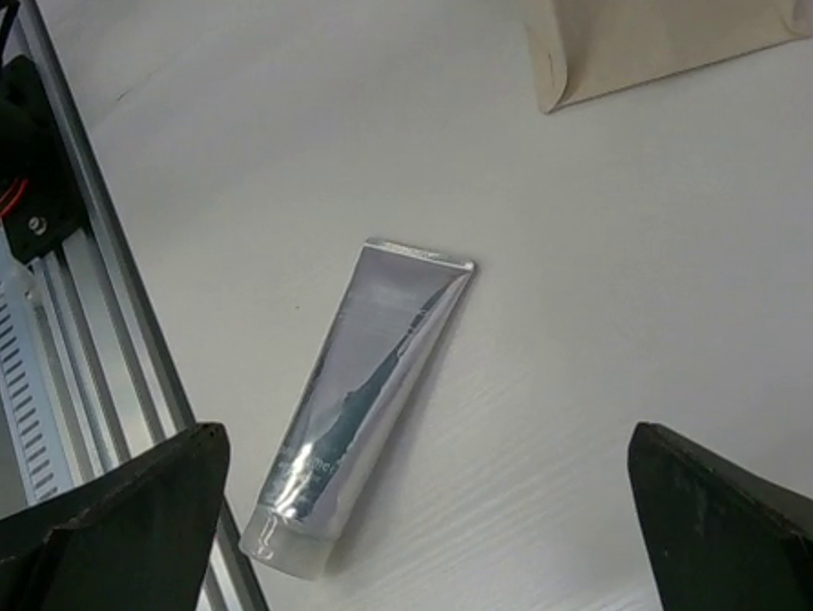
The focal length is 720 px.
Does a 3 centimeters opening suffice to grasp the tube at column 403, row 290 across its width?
no

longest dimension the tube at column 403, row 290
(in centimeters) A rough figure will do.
20 centimeters

